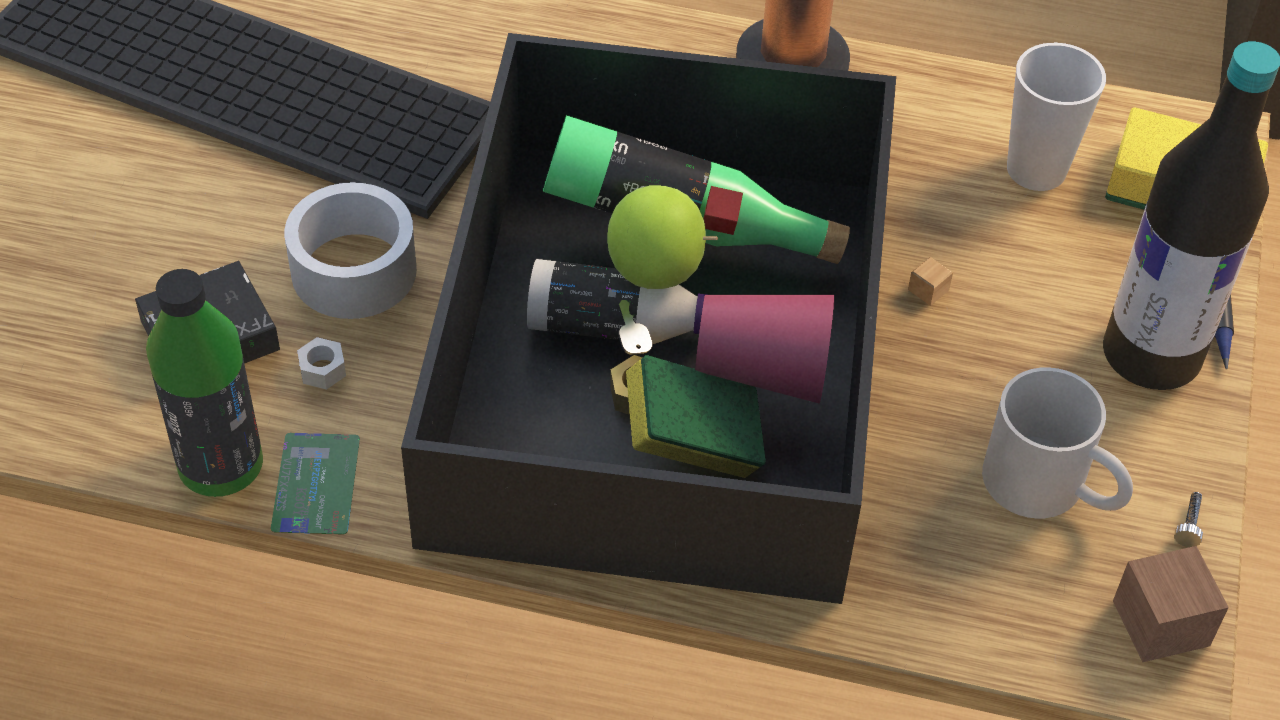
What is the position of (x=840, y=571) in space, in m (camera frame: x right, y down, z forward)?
(0.135, 0.142, 1.368)

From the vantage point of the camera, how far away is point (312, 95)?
1.67 metres

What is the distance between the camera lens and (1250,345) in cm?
155.2

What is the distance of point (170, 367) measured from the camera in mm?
1333

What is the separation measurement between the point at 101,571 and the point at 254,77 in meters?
0.83

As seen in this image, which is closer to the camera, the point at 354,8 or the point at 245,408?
the point at 245,408

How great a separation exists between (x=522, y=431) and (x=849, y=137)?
358 mm

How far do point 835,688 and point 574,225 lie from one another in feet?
2.70

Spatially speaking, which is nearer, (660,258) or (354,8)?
(660,258)

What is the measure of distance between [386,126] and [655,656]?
0.82m

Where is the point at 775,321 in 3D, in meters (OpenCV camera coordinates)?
(0.094, -0.027, 1.418)

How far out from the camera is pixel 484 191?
1498mm

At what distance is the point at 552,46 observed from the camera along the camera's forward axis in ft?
5.14

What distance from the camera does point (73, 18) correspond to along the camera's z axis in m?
1.72

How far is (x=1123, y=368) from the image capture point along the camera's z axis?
59.94 inches

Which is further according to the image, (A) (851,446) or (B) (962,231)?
(B) (962,231)

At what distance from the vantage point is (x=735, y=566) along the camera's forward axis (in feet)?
4.53
